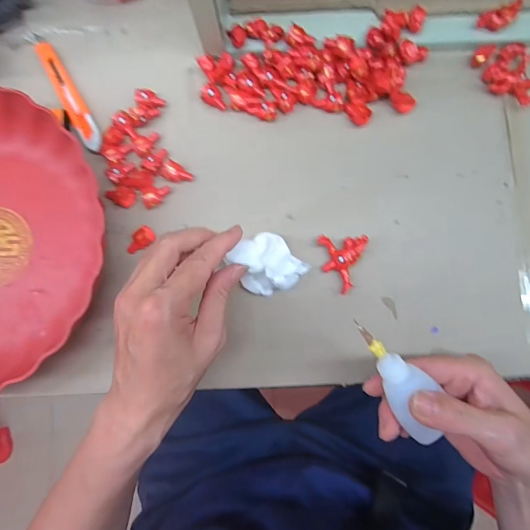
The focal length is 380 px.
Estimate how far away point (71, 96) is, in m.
0.344
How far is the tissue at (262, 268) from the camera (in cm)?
30.5
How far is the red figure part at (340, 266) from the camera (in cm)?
31.1
